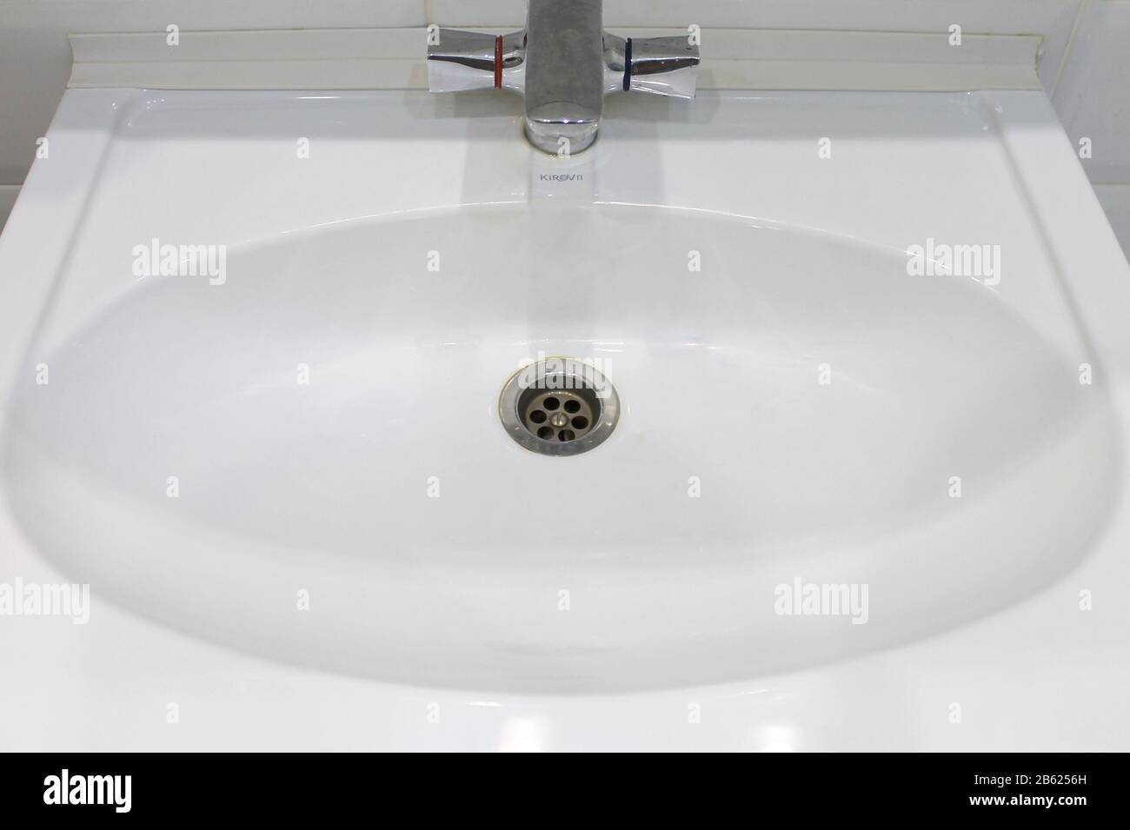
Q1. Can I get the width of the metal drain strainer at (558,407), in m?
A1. roughly 0.059 m

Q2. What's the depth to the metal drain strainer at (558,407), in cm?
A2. roughly 85.8 cm

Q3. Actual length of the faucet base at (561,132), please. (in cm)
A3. roughly 4.0 cm

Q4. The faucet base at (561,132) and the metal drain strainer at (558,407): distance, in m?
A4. roughly 0.173 m

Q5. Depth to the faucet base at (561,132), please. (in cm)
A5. roughly 77.3 cm

